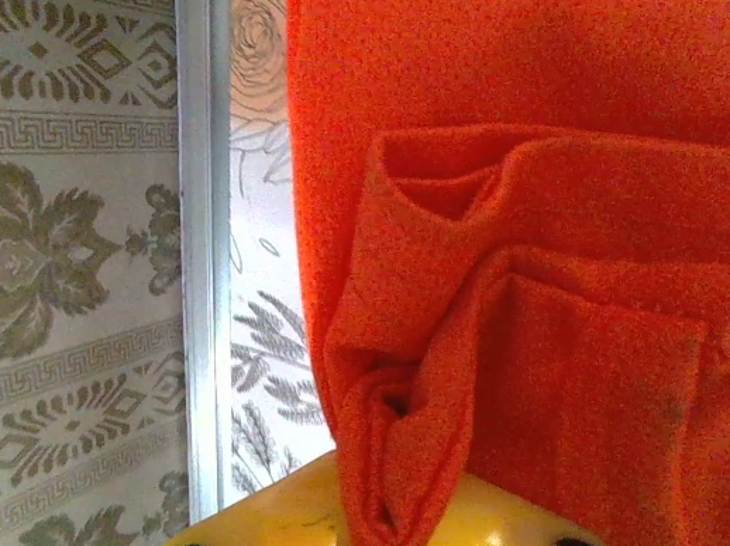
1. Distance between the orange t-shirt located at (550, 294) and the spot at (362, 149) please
Around 4.2 cm
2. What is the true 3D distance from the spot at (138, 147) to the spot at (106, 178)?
Around 1.8 cm
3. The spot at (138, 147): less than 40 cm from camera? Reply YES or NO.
YES
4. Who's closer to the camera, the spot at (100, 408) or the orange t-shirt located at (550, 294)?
The orange t-shirt located at (550, 294)
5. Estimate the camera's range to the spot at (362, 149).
Around 9.9 cm
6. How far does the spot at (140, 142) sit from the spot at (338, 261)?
Around 15.1 cm
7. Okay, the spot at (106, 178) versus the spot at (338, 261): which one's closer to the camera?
The spot at (338, 261)
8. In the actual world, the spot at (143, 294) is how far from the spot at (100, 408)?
Around 5.0 cm
